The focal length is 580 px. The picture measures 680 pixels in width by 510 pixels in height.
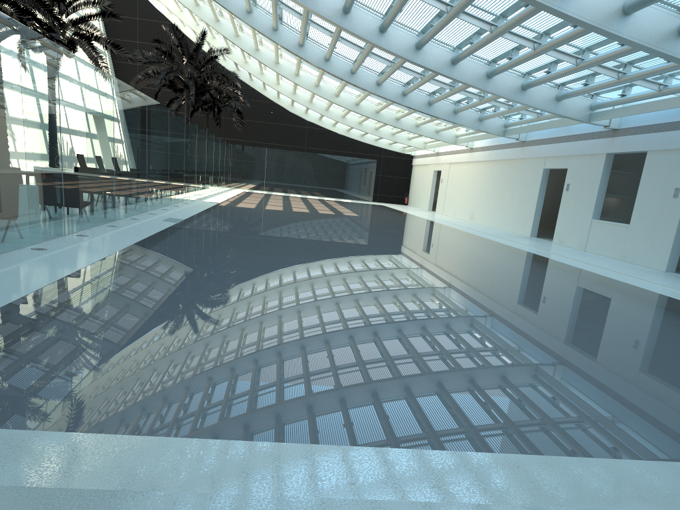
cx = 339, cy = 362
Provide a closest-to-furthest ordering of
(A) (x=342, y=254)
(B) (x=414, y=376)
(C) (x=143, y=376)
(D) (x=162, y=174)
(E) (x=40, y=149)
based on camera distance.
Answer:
(C) (x=143, y=376) → (B) (x=414, y=376) → (E) (x=40, y=149) → (A) (x=342, y=254) → (D) (x=162, y=174)

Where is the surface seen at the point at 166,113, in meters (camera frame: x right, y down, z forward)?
(-4.74, -6.81, 15.80)

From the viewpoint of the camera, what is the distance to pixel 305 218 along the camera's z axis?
18212 millimetres

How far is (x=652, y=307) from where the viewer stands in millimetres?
8276

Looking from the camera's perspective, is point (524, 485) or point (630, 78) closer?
point (524, 485)

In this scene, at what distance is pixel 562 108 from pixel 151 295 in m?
13.1

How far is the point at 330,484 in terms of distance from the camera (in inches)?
99.5

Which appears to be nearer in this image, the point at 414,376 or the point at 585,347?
the point at 414,376

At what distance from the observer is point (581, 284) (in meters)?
9.84

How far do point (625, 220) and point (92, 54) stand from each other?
17397mm

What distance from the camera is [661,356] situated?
547 centimetres

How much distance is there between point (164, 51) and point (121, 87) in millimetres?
14579

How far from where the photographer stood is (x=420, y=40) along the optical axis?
13.6 m

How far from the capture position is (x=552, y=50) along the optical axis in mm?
11654

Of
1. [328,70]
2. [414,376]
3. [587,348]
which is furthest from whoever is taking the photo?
[328,70]

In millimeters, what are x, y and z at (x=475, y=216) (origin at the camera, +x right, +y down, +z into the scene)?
(6029, -6510, 25830)

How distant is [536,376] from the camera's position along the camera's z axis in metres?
4.45

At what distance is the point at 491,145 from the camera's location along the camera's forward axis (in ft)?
79.5

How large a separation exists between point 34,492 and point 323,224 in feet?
49.6

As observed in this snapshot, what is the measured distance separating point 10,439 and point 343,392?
6.13 feet

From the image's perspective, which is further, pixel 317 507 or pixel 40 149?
pixel 40 149

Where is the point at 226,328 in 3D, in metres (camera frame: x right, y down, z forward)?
(-0.96, -0.29, 4.89)

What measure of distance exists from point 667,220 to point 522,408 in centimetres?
1164
